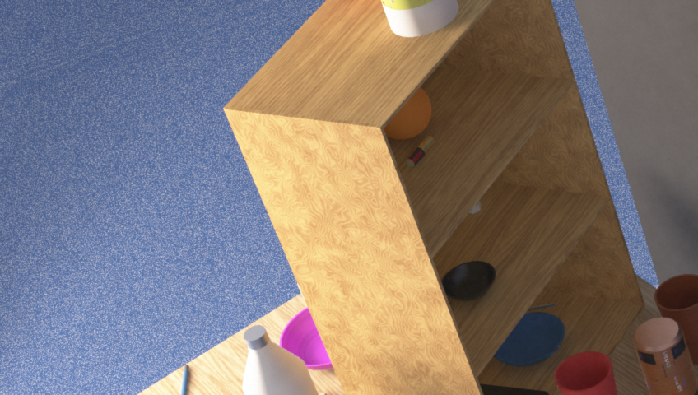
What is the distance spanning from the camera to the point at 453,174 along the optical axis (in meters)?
2.687

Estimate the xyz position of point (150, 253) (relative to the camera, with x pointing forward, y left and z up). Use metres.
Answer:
(5.189, 0.488, -0.136)

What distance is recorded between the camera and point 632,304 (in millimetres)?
3001

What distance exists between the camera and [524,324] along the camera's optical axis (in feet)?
9.902

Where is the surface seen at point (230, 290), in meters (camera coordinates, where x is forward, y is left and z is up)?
(4.955, 0.279, -0.219)

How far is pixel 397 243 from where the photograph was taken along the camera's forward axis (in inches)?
101.54

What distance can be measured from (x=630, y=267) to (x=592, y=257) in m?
0.060

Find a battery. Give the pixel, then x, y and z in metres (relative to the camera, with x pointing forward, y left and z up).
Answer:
(421, 151), at (2.731, -0.093, 0.059)

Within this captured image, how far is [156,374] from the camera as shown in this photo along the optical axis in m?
4.784

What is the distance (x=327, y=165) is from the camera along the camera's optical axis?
2.556 m

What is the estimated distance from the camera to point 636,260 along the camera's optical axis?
456.7 centimetres

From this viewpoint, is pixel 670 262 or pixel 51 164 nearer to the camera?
pixel 670 262

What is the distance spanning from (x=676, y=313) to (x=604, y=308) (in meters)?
0.222

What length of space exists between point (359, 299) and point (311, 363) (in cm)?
44.6

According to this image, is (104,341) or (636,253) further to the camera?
(104,341)

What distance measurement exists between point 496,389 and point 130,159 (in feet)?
9.119

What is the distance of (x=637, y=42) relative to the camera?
3212 mm

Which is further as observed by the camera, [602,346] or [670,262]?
[670,262]
